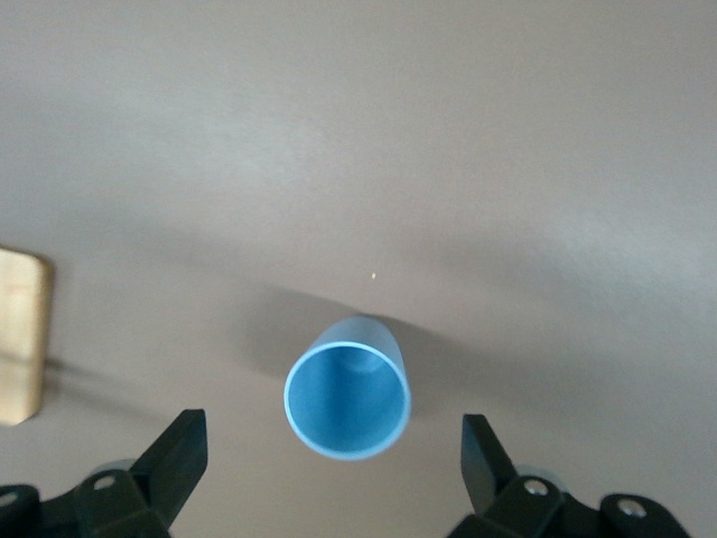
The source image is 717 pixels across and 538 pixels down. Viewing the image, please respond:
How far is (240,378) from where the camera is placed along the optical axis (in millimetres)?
387

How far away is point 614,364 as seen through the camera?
1.185 ft

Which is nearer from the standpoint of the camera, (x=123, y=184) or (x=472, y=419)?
(x=472, y=419)

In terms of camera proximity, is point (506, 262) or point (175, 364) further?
point (175, 364)

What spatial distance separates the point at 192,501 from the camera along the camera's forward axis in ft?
1.348

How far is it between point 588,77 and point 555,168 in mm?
71

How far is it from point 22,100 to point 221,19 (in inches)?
7.16

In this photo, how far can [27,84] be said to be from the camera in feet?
1.172

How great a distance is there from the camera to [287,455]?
1.301ft

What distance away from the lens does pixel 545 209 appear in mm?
345

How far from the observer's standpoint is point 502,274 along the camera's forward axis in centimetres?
35.5

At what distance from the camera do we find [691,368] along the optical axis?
357mm

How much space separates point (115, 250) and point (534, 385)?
14.93 inches

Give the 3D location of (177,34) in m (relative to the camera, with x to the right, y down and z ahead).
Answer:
(-0.147, -0.191, 0.342)

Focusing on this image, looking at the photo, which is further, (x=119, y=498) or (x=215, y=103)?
(x=215, y=103)

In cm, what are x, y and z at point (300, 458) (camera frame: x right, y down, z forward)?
(-5.6, 16.9, 39.6)

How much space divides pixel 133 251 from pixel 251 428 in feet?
0.618
